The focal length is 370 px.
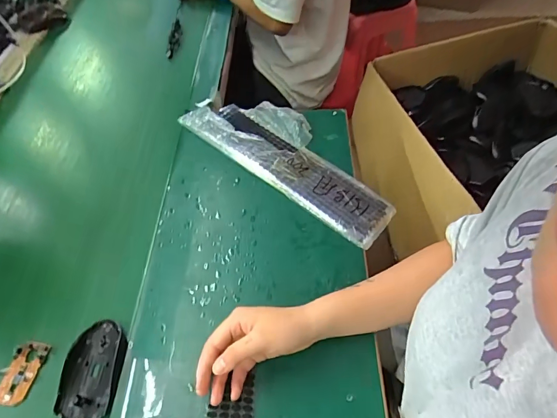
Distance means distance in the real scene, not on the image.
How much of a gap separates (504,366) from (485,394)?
0.071 ft

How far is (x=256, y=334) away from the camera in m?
0.389

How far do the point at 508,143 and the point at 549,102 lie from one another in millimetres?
122

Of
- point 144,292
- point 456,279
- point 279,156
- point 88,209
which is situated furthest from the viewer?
point 88,209

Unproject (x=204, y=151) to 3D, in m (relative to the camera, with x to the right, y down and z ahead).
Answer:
(-0.130, -0.100, 0.650)

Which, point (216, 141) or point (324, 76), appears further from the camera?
point (324, 76)

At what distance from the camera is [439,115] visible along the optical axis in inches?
36.04

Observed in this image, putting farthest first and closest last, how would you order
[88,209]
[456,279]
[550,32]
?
1. [88,209]
2. [550,32]
3. [456,279]

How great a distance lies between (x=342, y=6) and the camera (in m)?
0.904

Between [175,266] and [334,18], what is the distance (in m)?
0.718

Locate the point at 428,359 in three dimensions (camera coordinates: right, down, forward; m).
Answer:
(0.119, 0.120, 0.297)

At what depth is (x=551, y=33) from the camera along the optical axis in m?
0.877

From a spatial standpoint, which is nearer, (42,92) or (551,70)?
(551,70)

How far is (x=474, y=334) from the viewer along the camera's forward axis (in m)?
0.256

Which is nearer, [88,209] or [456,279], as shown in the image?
[456,279]

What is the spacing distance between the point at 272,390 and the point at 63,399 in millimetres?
239

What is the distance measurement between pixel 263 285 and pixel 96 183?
1018 millimetres

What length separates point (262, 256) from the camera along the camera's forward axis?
1.692 feet

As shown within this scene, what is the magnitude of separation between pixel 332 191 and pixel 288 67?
1.747 ft

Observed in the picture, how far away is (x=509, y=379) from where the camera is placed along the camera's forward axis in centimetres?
20.2

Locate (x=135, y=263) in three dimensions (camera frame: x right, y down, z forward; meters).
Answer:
(-0.498, 0.189, 1.293)

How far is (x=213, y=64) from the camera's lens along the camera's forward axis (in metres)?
0.920

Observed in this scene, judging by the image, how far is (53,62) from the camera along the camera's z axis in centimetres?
134.6
